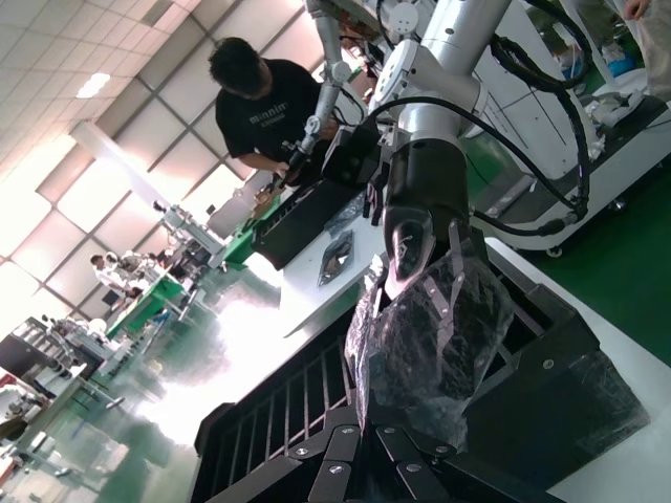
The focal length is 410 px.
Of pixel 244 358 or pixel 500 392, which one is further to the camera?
pixel 244 358

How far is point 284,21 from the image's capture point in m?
6.692

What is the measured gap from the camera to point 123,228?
7.158 meters

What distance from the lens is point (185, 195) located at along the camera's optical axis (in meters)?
7.373

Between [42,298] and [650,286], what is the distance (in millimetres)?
8366

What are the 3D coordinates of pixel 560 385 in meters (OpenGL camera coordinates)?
(0.203, -0.121, -0.365)

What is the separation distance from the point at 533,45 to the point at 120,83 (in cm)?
730.1

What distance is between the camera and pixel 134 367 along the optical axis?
5762 millimetres

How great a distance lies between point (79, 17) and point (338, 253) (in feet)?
18.244

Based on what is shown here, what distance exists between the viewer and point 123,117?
23.058 feet

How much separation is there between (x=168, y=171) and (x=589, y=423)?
7.678 metres

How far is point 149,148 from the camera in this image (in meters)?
7.123

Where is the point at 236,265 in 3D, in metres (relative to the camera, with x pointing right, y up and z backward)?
(-0.706, -0.116, -2.991)

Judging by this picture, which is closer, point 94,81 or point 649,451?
point 649,451

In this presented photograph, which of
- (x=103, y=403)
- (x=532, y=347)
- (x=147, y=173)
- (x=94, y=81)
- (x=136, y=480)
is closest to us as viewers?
(x=532, y=347)

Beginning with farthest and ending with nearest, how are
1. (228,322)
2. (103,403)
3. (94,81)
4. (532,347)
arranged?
(94,81) > (103,403) > (228,322) > (532,347)

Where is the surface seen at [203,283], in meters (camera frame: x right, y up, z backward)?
(-2.136, -0.557, -6.771)

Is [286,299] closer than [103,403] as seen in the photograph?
Yes

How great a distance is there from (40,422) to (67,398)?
327mm

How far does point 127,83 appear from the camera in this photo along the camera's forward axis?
275.72 inches

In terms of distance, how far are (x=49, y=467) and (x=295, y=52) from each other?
6.692 m

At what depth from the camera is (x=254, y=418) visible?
0.691 meters

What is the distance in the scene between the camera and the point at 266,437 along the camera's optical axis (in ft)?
2.072
